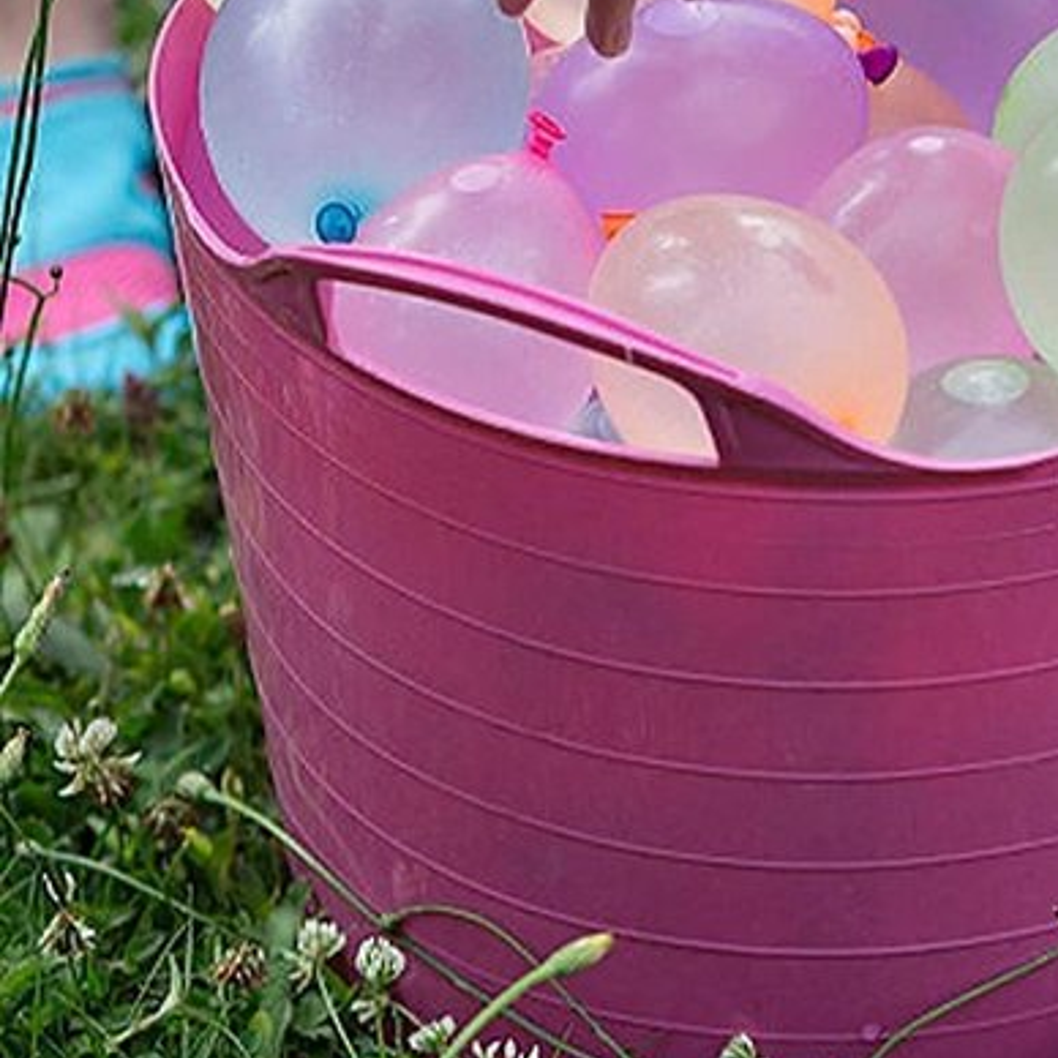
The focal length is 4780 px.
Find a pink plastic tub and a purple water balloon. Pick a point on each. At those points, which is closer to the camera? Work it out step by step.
Pink plastic tub: at (808, 642), depth ≈ 112.2 cm
Purple water balloon: at (707, 104), depth ≈ 123.5 cm
Comparison: 112.2 < 123.5
Closer to the camera: pink plastic tub
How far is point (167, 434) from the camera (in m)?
1.484
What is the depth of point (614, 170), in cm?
125.2
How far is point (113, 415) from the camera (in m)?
1.493
